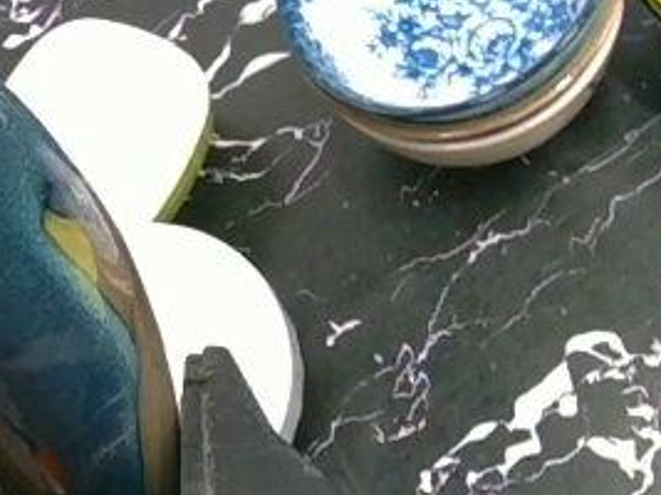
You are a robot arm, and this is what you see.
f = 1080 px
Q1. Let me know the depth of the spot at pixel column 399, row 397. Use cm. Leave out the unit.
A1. 42.7

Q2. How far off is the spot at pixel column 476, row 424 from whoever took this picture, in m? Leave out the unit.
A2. 0.416

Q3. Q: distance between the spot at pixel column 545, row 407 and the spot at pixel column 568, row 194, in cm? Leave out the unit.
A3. 8.4

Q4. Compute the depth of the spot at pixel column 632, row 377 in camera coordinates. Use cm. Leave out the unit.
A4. 40.6

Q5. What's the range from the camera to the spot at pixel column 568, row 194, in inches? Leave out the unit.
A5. 17.1

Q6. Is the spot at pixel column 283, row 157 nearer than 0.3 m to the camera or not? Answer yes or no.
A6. no

